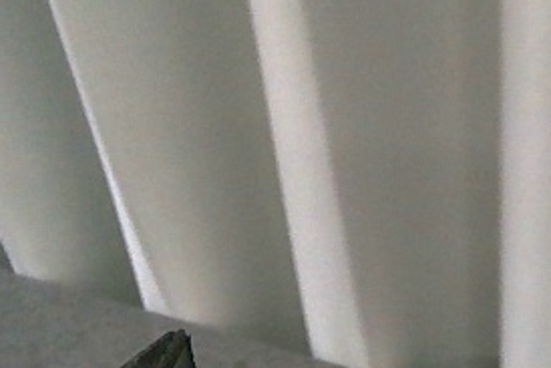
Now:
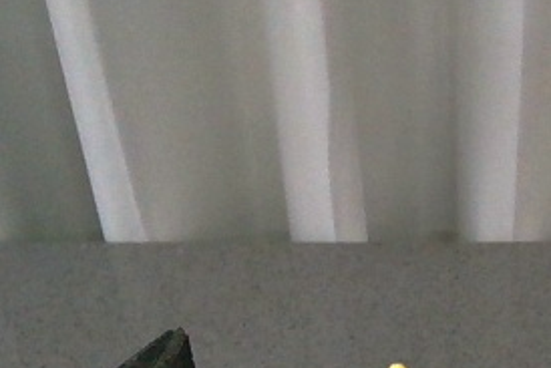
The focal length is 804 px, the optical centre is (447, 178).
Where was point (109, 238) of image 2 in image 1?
out of view
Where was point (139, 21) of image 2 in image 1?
out of view
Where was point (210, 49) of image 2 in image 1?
out of view
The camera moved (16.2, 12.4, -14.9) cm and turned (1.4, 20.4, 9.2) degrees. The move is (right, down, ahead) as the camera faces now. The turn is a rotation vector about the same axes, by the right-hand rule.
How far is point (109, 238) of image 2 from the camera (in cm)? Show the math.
Same point in image 1: out of view, so can't triangulate
Depth ≈ 66.6 cm
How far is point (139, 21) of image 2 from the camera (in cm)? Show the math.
Same point in image 1: out of view, so can't triangulate
Depth ≈ 57.5 cm
